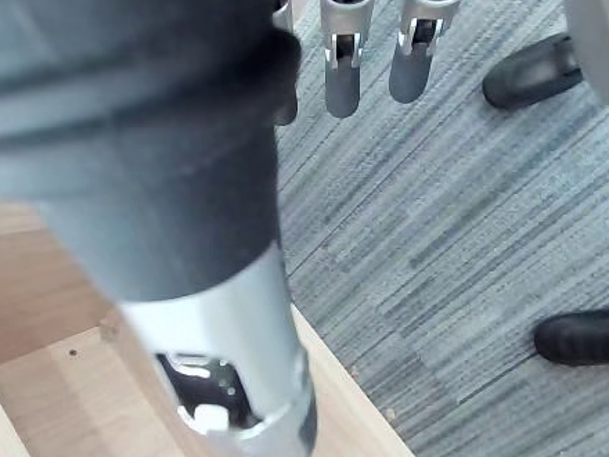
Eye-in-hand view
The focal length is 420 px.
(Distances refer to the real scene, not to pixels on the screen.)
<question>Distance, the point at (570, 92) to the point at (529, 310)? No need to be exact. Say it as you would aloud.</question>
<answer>two hundred ninety millimetres</answer>
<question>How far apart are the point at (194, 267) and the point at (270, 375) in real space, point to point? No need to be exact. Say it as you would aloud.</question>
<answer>twenty-six millimetres</answer>
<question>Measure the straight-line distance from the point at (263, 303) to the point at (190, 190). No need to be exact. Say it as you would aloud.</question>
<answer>twenty-four millimetres</answer>
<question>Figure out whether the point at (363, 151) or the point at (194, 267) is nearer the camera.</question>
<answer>the point at (194, 267)</answer>
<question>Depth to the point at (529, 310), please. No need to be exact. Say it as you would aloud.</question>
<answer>five hundred eighty-four millimetres</answer>
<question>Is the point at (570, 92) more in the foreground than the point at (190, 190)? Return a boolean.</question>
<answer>false</answer>
